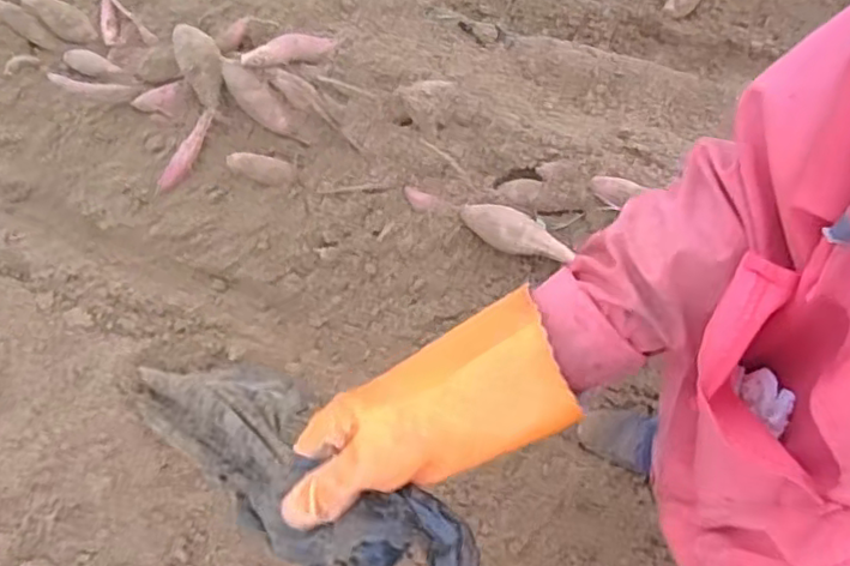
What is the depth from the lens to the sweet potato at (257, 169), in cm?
145.2
